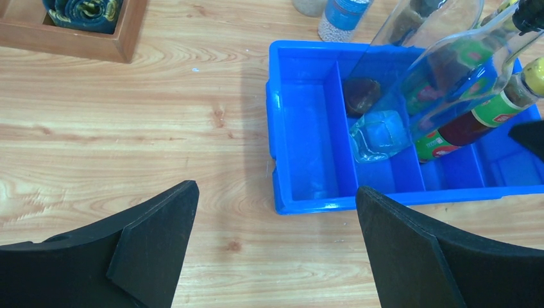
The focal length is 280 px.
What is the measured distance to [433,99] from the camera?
233mm

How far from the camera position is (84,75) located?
365 mm

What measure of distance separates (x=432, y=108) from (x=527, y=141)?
76 mm

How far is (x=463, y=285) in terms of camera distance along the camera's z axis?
0.209ft

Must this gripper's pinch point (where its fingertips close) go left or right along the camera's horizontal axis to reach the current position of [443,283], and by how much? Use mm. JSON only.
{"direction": "right", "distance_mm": 44}

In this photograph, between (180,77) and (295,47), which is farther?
(180,77)

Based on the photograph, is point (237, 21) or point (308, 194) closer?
point (308, 194)

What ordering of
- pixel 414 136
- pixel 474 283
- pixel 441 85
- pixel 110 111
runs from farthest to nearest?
pixel 110 111 → pixel 414 136 → pixel 441 85 → pixel 474 283

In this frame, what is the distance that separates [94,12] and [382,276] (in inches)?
17.21

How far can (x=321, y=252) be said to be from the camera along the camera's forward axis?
1.129ft

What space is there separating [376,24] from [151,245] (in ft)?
1.643

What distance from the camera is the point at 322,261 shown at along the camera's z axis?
1.119 ft

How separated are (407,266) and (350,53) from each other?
0.999 ft

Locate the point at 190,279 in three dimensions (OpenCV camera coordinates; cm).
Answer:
(-9.9, 13.9, 31.3)

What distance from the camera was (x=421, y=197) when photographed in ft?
0.955

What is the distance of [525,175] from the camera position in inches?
14.28

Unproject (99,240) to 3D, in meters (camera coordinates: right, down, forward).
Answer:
(-0.046, 0.022, 0.071)

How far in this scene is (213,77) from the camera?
0.393m

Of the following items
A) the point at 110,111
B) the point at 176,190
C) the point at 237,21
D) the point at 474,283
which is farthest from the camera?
the point at 237,21

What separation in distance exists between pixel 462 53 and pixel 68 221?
417mm

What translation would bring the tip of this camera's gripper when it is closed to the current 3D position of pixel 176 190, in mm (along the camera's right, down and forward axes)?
(-46, -3, -22)

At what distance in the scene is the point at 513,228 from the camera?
0.393m

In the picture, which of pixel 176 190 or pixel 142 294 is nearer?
pixel 142 294

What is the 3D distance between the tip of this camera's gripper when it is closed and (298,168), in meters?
0.221

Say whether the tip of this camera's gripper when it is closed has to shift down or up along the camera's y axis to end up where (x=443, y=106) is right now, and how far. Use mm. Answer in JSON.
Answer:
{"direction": "up", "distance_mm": 61}

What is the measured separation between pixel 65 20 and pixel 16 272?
37.5 centimetres

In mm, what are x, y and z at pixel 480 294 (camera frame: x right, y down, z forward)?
(44, 30, 59)
